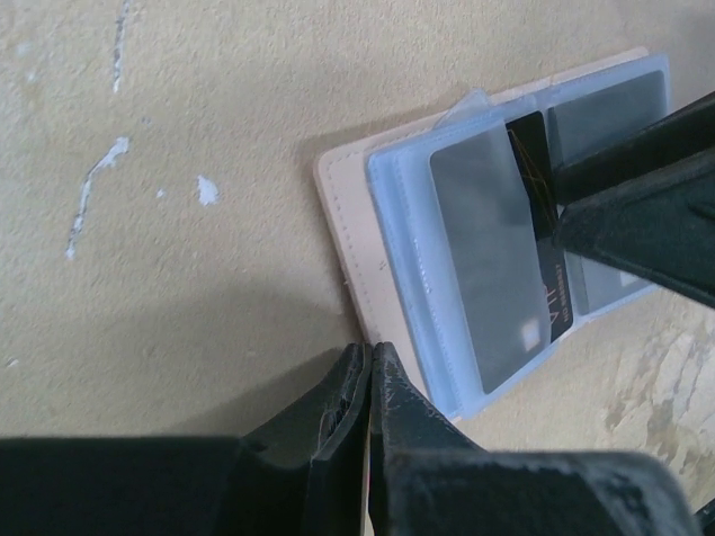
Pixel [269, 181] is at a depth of 5.2 inches.
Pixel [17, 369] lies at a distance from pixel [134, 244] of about 1.5 inches.
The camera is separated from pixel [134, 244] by 4.8 inches.
